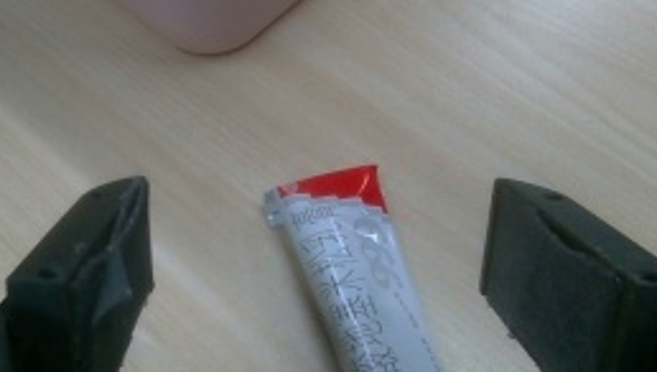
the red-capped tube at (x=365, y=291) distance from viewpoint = 14 cm.
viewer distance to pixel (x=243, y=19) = 17 cm.
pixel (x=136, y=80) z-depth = 18 cm.
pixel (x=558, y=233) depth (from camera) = 9 cm.
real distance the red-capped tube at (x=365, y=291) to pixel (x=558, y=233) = 6 cm.
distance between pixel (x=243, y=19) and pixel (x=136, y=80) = 4 cm.
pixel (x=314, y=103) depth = 18 cm.
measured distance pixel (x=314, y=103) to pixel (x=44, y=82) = 9 cm.
